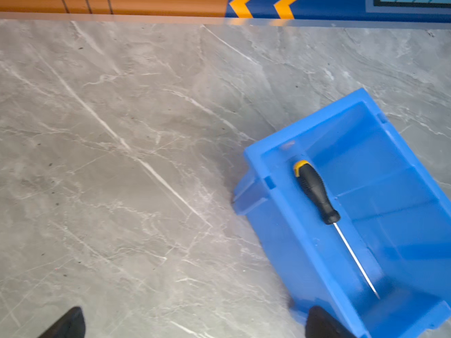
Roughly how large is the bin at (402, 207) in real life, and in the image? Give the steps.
Physical size ~ 24.6 cm
Opposite edges: (284, 129), (424, 331)
Size in the image = sqrt((424 - 284)**2 + (331 - 129)**2) = 246 px
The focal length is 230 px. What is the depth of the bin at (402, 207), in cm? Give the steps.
Depth = focal length * physical size / size in the image = 230 * 24.6 / 246 = 23.0 cm
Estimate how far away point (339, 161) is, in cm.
30.6
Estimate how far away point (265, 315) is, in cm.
27.7
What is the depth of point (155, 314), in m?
0.266
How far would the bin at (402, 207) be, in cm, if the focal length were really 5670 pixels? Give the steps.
Depth = focal length * physical size / size in the image = 5670 * 24.6 / 246 = 567.0 cm
